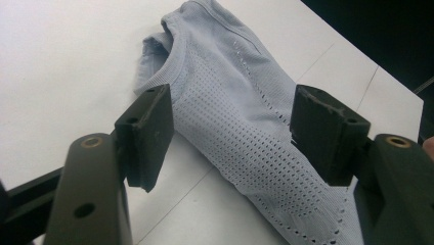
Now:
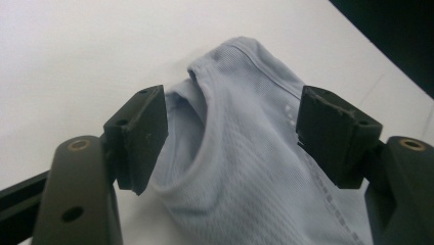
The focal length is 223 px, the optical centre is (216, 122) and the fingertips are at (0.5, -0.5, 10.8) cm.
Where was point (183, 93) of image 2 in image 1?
[159, 38]
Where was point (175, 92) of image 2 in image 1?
[152, 37]
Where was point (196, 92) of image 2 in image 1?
[168, 38]
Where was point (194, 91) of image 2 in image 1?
[167, 37]
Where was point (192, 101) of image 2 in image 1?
[166, 44]
